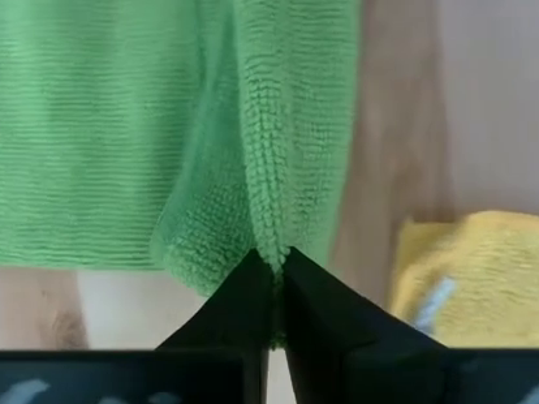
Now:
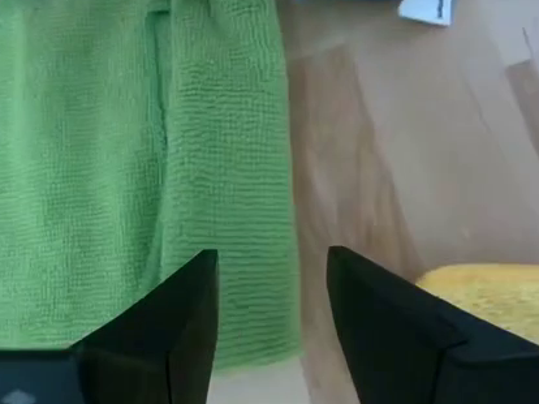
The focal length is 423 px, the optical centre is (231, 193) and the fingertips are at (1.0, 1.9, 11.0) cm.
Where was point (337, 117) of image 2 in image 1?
[403, 37]
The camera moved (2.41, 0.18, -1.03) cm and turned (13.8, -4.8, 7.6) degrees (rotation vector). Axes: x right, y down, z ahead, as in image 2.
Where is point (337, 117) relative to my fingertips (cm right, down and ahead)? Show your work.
Same point in image 1: (403, 37)
Lens distortion: small
Without the rotation = (403, 37) rotated by (-13.8, 4.8, -7.6) degrees = (418, 119)
Shift in x = 418 - 337 = 81 px
Pixels from centre = 418 - 231 = 187 px
Depth = (focal length * move right - pixels from centre * move ahead) / shift = (423 * 2.41 - 187 * (-1.03)) / 81 = (1019.43 - (-192.61)) / 81 = 1212.04 / 81 = 15.0 cm
Right of the camera = (x - centre x) * depth / focal length = (337 - 231) * 15.0 / 423 = 3.8 cm
Down from the camera = (y - centre y) * depth / focal length = (117 - 193) * 15.0 / 423 = -2.7 cm
Offset = (right, down, depth) - fingertips = (3.8, -2.7, 15.0) - (1.0, 1.9, 11.0) = (2.8, -4.6, 4.0) cm
Is that point where the fingertips would close? no
